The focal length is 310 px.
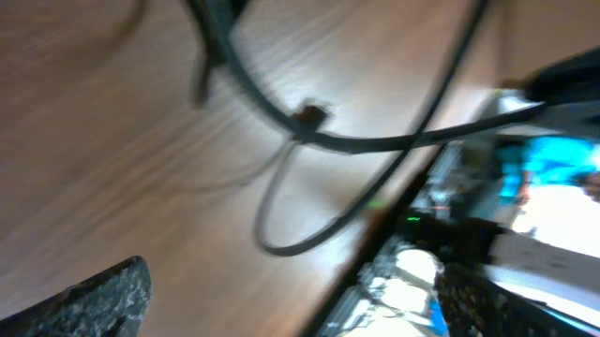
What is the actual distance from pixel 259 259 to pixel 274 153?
11.7 cm

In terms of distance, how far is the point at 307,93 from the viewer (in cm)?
30.9

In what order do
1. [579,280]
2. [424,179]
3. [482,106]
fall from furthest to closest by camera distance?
[482,106]
[424,179]
[579,280]

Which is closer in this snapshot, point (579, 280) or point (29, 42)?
point (29, 42)

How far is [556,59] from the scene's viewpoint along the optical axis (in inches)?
26.96

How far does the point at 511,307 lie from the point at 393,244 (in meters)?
0.449

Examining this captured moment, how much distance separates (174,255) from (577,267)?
16.98 inches

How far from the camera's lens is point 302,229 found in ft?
1.200

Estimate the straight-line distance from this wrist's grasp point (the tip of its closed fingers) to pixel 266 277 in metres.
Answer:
0.268

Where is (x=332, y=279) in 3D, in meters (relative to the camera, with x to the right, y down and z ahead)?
(0.047, 0.163, 0.449)

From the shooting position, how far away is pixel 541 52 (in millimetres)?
694

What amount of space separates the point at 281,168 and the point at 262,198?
0.037 metres

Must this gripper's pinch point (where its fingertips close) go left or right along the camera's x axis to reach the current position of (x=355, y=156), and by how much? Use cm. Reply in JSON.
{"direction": "right", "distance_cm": 7.3}

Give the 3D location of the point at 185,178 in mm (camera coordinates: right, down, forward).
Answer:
(-93, 7, 243)

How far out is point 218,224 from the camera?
0.914 feet

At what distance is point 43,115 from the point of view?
17.3 cm

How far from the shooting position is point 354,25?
33.2cm

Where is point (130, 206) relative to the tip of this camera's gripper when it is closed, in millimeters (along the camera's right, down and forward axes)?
(-123, -7, 125)

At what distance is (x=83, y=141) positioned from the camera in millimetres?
190

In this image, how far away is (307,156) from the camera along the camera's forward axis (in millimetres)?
337

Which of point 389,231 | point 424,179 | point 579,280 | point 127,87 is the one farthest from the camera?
point 424,179

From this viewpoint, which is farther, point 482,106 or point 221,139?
point 482,106

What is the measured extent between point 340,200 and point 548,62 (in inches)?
26.08

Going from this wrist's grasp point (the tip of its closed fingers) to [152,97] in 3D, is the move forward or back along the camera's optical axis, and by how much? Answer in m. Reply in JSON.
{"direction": "forward", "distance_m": 0.115}

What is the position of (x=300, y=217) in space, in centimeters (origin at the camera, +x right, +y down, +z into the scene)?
(0.0, 5.7, 35.7)

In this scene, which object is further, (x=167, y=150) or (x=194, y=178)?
(x=194, y=178)

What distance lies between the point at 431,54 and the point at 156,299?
0.483 metres
